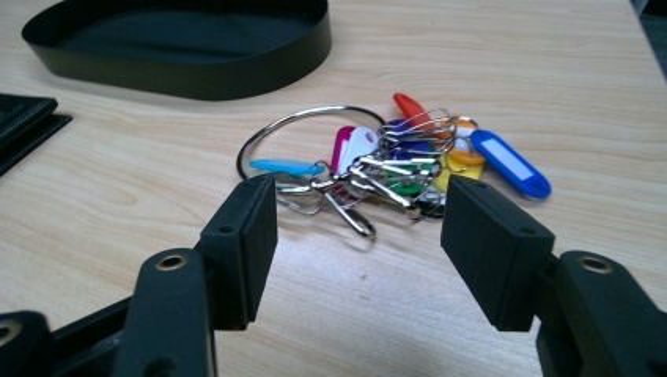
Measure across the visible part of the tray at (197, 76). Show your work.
Physical size ≈ 24.6 cm
Edges: (33, 50), (329, 50)
Size in pixels = 329 - 33 = 296 px
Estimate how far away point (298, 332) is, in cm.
13.4
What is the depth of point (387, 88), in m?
0.240
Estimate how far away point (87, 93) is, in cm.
27.7
